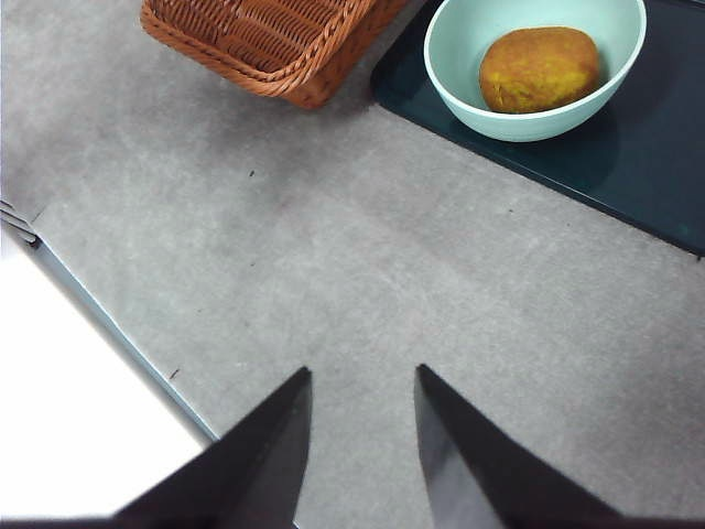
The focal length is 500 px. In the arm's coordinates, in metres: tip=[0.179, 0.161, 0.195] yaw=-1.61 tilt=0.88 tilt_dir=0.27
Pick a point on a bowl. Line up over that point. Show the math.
Bowl: at (537, 122)
Where the gripper would land: (468, 449)
Error right in the image ≈ 0.059 m
Error up in the image ≈ 0.160 m
Image right, in the arm's axes = (cos(yaw), sin(yaw)) = (cos(-1.61), sin(-1.61)) = (-0.039, -0.999)
Image up, in the arm's axes = (-sin(yaw), cos(yaw)) = (0.999, -0.039)
Move = error right * image right + error up * image up = 0.059 * (-0.039, -0.999) + 0.160 * (0.999, -0.039) = (0.158, -0.065) m
Goal = tip + move = (0.179, 0.161) + (0.158, -0.065) = (0.337, 0.096) m
Distance to move = sqrt(0.158^2 + (-0.065)^2) = 0.171 m
Lined up before moving (within 0.02 m)? 0.171 >= 0.02, so no
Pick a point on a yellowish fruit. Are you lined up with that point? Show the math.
Yellowish fruit: at (539, 68)
Where the gripper would land: (468, 449)
Error right in the image ≈ 0.065 m
Error up in the image ≈ 0.198 m
Image right, in the arm's axes = (cos(yaw), sin(yaw)) = (cos(-1.61), sin(-1.61)) = (-0.039, -0.999)
Image up, in the arm's axes = (-sin(yaw), cos(yaw)) = (0.999, -0.039)
Move = error right * image right + error up * image up = 0.065 * (-0.039, -0.999) + 0.198 * (0.999, -0.039) = (0.195, -0.073) m
Goal = tip + move = (0.179, 0.161) + (0.195, -0.073) = (0.374, 0.088) m
Distance to move = sqrt(0.195^2 + (-0.073)^2) = 0.208 m
Lined up (within 0.02 m)? 0.208 >= 0.02, so no
